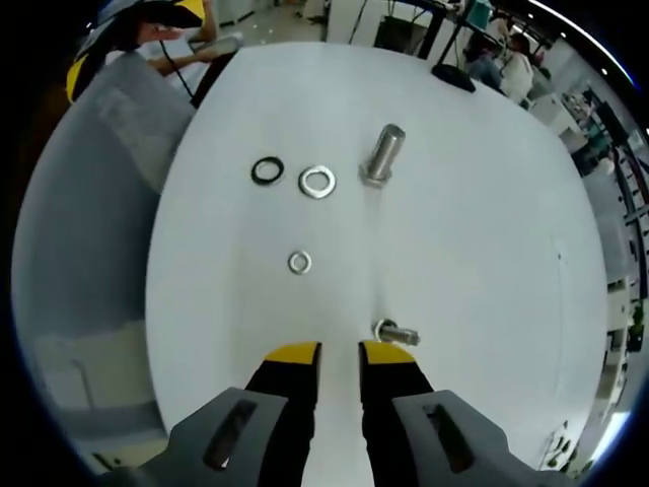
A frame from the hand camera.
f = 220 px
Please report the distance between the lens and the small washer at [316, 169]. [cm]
Its depth is about 19.8cm.
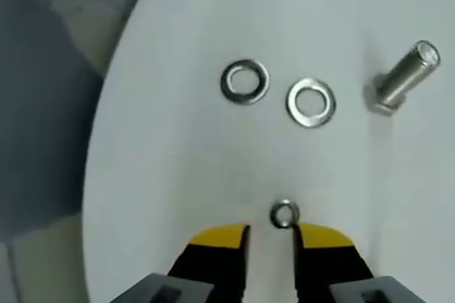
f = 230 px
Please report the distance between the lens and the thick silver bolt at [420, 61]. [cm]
Its depth is about 9.9cm.
